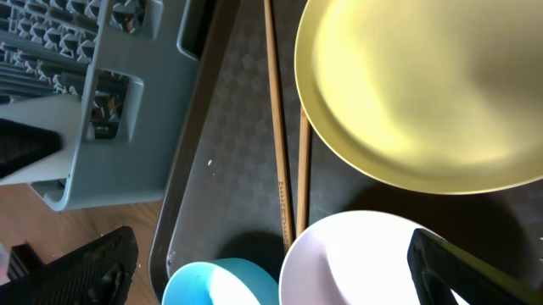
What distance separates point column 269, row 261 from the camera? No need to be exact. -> Approx. 9 inches.
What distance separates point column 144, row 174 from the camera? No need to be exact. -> Approx. 11 inches.
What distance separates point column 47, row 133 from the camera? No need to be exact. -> Approx. 8 inches.
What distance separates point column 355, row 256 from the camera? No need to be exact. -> Approx. 8 inches.
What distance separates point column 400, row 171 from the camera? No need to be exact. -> Approx. 7 inches.
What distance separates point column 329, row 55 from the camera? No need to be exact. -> Approx. 8 inches.
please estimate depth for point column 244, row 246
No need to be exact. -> Approx. 10 inches.
